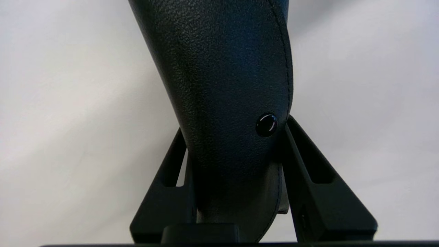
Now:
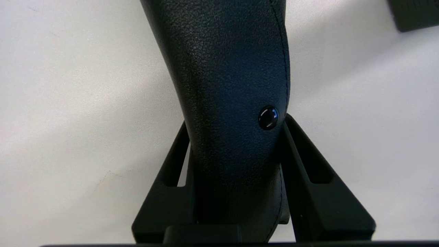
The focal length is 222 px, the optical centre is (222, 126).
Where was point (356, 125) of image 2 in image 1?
[319, 73]
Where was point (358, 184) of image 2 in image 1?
[329, 132]
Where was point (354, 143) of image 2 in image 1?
[319, 92]
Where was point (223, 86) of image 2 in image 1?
moved
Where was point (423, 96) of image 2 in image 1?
[381, 35]
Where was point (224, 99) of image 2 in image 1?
moved
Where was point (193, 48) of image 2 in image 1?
moved
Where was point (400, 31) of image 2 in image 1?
out of view
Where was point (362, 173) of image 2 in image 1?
[331, 121]
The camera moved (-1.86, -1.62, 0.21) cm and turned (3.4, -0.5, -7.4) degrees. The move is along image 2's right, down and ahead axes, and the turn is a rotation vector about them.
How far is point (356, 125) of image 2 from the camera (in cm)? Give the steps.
Same point in image 1: (319, 73)
Lens distortion: small
Without the rotation = (319, 73) rotated by (-3.4, 0.5, 7.4) degrees = (325, 99)
Shift in x = 325 - 356 = -31 px
Pixels from centre = 325 - 222 = 103 px
Depth = (focal length * move right - pixels from centre * move ahead) / shift = (222 * (-1.86) - 103 * 0.21) / (-31) = (-412.92 - 21.63) / (-31) = -434.55 / (-31) = 14.0 cm
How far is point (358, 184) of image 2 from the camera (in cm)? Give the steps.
Same point in image 1: (329, 132)
Lens distortion: small
Without the rotation = (329, 132) rotated by (-3.4, 0.5, 7.4) degrees = (329, 159)
Shift in x = 329 - 358 = -29 px
Pixels from centre = 329 - 222 = 107 px
Depth = (focal length * move right - pixels from centre * move ahead) / shift = (222 * (-1.86) - 107 * 0.21) / (-29) = (-412.92 - 22.47) / (-29) = -435.39 / (-29) = 15.0 cm
